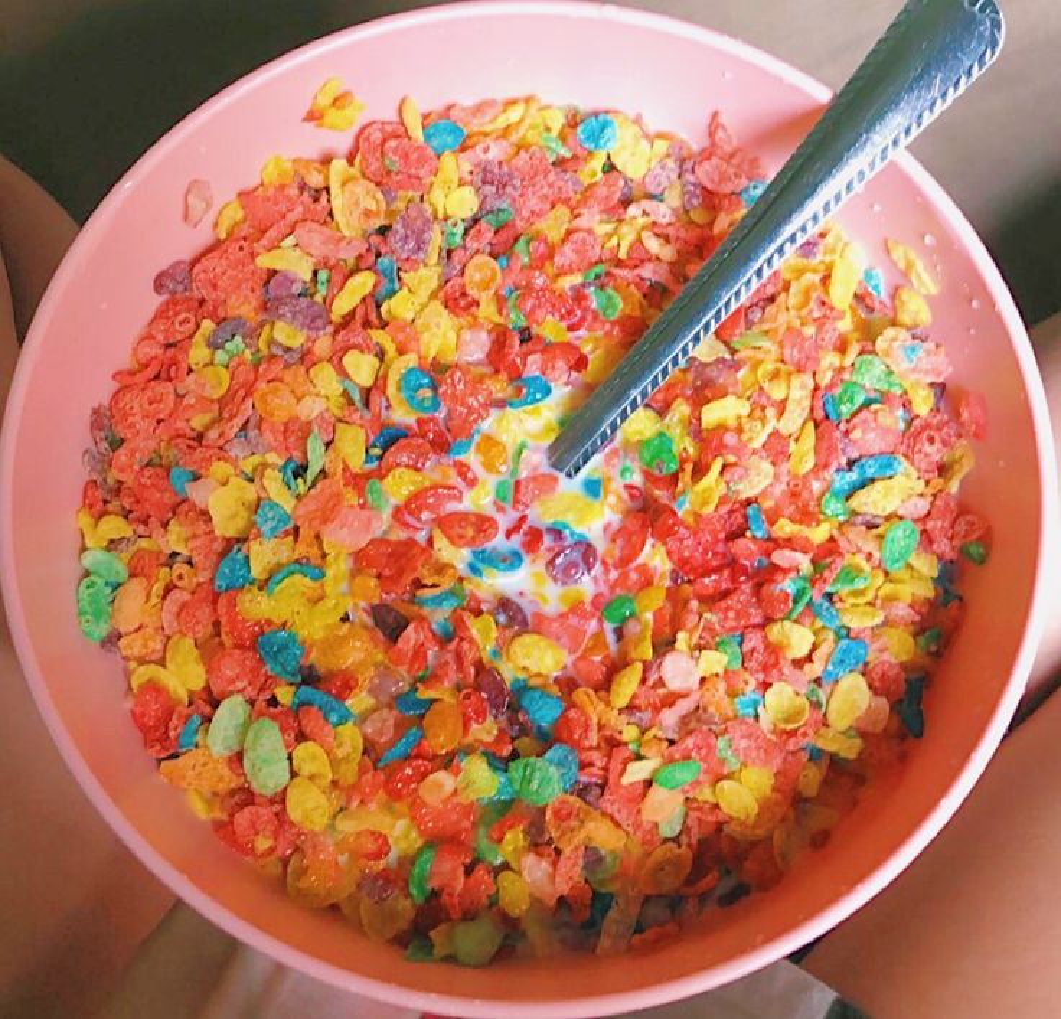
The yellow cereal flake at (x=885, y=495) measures 6 millimetres across.
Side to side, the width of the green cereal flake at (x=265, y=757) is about 7 millimetres.
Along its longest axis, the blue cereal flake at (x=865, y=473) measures 13 millimetres.
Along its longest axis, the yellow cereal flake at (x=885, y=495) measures 13 millimetres.
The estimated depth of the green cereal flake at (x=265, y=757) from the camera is 263 millimetres.
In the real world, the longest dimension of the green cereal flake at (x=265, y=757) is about 13 millimetres.
